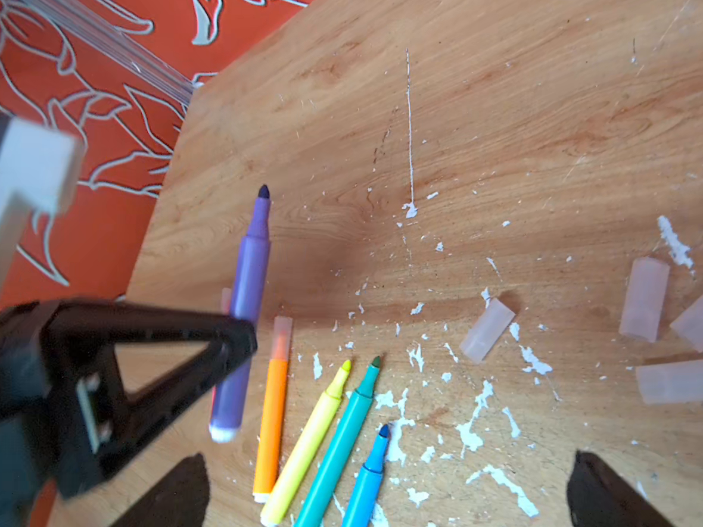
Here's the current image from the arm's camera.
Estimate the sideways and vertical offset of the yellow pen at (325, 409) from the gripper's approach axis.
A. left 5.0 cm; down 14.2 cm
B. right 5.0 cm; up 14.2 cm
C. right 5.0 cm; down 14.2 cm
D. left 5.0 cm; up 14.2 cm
A

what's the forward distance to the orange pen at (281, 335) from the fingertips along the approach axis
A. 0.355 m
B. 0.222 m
B

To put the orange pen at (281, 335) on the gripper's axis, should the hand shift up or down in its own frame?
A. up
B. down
B

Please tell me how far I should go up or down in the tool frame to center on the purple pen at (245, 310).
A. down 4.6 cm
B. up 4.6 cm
A

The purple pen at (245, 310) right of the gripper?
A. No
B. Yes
A

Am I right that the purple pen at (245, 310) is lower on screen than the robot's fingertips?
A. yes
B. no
B

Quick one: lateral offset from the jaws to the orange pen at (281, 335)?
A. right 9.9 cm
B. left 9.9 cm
B

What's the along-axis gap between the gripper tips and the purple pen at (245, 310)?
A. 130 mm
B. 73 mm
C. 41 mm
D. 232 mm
A

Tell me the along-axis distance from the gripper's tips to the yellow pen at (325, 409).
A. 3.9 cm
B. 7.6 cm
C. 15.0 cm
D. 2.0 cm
C

